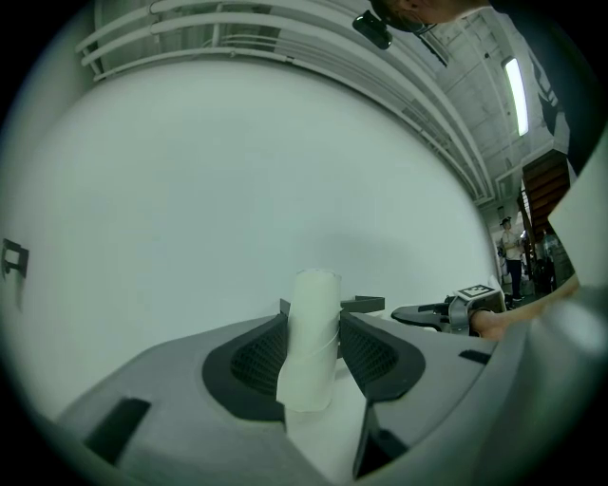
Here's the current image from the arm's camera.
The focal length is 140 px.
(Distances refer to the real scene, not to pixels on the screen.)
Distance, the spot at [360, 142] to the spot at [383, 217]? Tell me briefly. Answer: Around 0.373 meters, point to point.
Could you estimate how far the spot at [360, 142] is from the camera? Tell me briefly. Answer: I'd estimate 0.527 meters.
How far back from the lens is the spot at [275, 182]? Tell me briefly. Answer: Around 0.317 meters.
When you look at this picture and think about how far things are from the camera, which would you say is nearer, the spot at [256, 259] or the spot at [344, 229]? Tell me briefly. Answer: That would be the spot at [256, 259].
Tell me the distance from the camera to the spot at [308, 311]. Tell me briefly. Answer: It's about 0.110 meters away.
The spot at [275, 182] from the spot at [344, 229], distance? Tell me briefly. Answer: approx 0.201 meters
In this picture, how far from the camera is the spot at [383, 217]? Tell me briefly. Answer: That's 0.417 meters.
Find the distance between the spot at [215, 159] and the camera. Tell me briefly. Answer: Depth: 0.279 meters.
